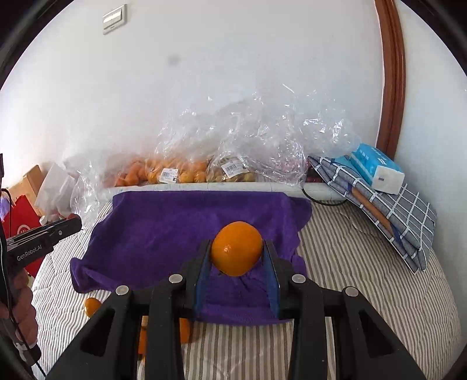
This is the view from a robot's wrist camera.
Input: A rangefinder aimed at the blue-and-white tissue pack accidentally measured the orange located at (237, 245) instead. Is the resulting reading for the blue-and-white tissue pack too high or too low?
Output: Too low
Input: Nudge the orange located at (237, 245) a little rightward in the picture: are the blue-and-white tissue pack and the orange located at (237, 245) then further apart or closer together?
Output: Closer together
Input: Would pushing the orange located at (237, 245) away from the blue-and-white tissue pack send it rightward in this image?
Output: No
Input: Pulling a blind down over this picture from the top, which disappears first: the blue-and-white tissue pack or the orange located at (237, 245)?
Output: The blue-and-white tissue pack
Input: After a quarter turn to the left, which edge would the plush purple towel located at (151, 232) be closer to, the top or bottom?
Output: Bottom
